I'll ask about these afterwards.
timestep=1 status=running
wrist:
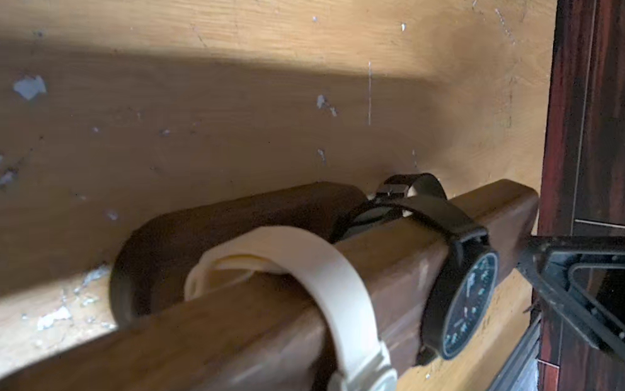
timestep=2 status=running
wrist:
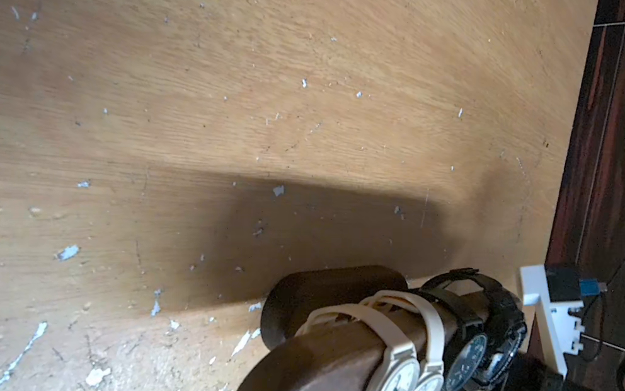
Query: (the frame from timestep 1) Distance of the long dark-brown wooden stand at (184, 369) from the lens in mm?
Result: 66 millimeters
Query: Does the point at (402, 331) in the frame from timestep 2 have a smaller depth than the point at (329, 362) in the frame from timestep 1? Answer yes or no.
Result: no
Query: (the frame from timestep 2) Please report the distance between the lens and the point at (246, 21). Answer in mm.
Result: 212 millimeters
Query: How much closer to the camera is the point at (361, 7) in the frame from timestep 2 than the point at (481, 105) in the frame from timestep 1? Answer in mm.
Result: 97 millimeters
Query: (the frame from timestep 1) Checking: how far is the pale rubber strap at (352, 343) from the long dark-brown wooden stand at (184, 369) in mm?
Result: 38 millimeters
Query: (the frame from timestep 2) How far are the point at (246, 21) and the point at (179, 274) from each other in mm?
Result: 117 millimeters
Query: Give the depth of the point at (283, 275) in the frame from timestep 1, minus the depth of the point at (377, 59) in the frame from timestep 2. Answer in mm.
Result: -189 millimeters
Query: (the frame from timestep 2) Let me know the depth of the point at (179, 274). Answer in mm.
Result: 204 millimeters
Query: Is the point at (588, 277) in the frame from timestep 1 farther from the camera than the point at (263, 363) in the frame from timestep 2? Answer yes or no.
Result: yes
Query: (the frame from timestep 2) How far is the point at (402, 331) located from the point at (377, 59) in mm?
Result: 170 millimeters
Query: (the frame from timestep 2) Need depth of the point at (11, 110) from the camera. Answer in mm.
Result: 154 millimeters
